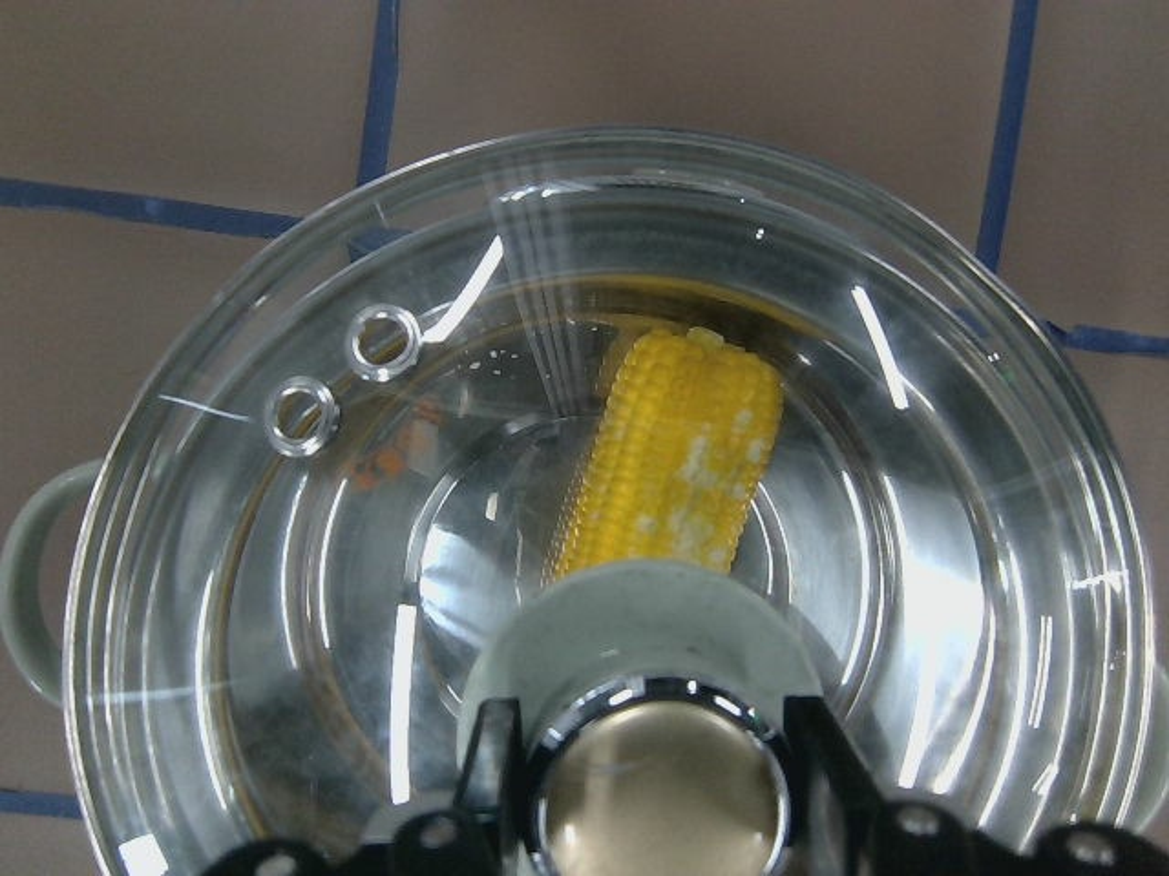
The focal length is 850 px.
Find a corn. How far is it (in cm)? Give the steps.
Location: (684, 442)
Edge pixels: (595, 442), (751, 497)
Size in pixels = √((751 - 595)² + (497 - 442)²) = 165 px
Physical size ≈ 4.8 cm
Depth = focal length × physical size / size in pixels = 850 × 4.8 / 165 = 24.7 cm
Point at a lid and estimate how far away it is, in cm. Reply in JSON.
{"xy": [326, 506], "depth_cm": 24.0}
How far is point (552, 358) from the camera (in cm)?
24.6
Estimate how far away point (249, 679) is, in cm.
22.2
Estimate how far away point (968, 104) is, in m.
0.324
